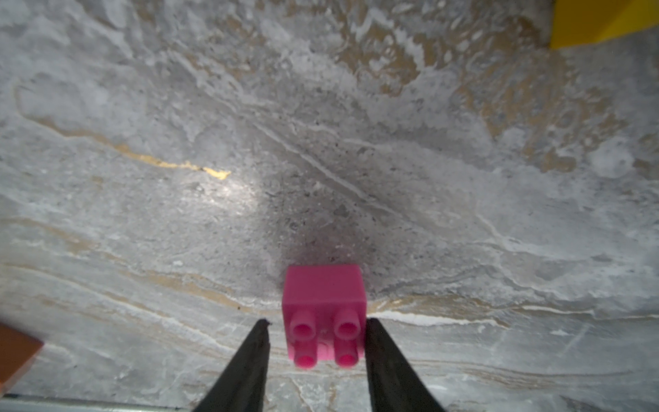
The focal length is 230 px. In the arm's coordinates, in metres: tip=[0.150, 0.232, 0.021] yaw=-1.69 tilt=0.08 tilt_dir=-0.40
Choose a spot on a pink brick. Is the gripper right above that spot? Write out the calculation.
Pink brick: pixel (323, 289)
Going straight down, the gripper lands at: (320, 333)
Gap right in the image ≈ 0.001 m
Gap up in the image ≈ 0.020 m
Image right, in the arm's axes = (cos(yaw), sin(yaw)) = (cos(-1.69), sin(-1.69)) = (-0.119, -0.993)
Image up, in the arm's axes = (-sin(yaw), cos(yaw)) = (0.993, -0.119)
Move = gap right × image right + gap up × image up = 0.001 × (-0.119, -0.993) + 0.020 × (0.993, -0.119) = (0.020, -0.003) m
Goal = tip + move = (0.150, 0.232) + (0.020, -0.003) = (0.170, 0.229) m
Length of the move = √(0.020² + (-0.003)²) = 0.02022 m
Lined up (within 0.02 m)? 0.02022 ≥ 0.02, so no
